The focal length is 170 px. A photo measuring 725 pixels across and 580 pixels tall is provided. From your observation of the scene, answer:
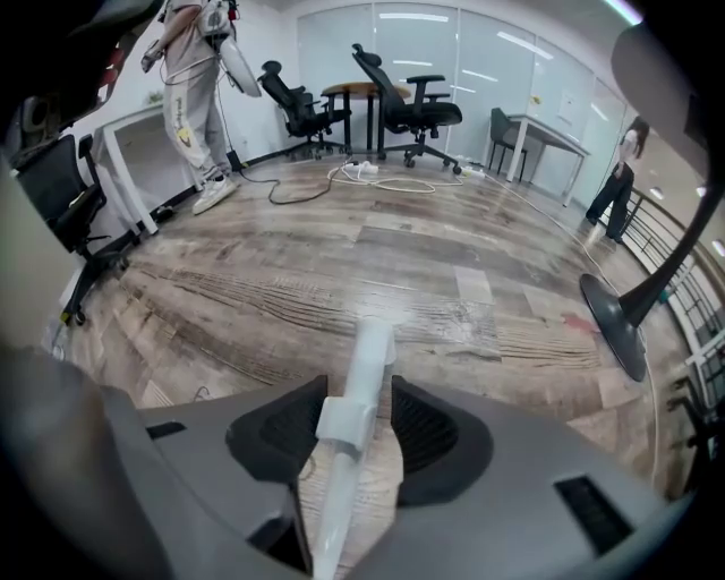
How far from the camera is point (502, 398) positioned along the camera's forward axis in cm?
16.7

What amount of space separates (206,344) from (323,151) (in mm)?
2109

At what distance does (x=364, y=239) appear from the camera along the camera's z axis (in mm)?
386

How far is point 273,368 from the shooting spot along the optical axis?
20.2cm

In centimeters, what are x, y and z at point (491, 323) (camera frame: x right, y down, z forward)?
(20.9, 4.7, 24.1)

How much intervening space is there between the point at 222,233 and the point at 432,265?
0.62 meters

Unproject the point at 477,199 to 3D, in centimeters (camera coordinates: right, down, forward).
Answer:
(53.0, -43.9, 64.8)

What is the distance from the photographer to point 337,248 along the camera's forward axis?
36.4cm

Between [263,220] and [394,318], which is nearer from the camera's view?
[394,318]

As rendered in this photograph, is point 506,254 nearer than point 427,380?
No

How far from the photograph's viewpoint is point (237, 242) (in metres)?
0.40

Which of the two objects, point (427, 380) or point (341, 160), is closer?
point (427, 380)

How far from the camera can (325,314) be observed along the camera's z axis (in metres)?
0.26

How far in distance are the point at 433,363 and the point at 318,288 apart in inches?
8.37

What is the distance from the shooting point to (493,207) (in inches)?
23.67

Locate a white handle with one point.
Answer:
[368, 351]

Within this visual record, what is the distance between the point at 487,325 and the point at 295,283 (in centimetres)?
33.6

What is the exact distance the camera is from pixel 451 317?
0.25m
